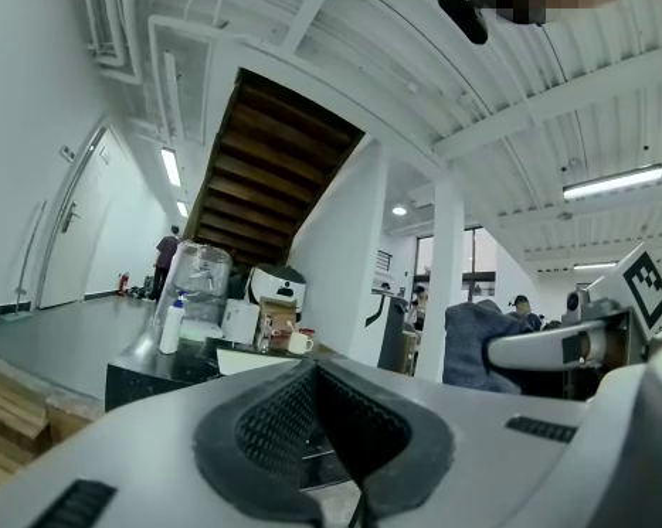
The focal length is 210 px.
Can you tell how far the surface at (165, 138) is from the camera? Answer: 197.8 centimeters
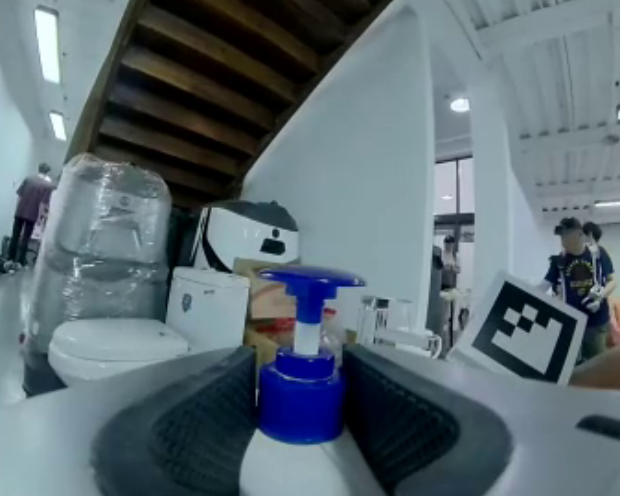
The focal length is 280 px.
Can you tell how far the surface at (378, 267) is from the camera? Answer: 134.4 centimeters
